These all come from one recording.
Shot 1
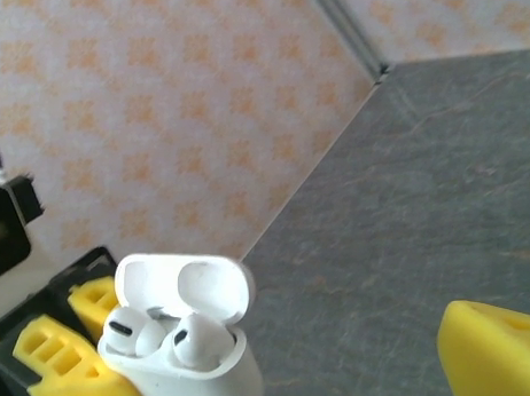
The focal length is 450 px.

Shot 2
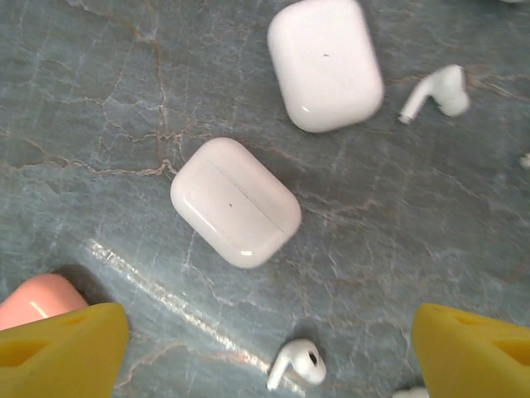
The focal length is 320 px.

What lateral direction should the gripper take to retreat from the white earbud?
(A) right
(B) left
B
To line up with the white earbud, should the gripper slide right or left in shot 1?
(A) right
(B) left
B
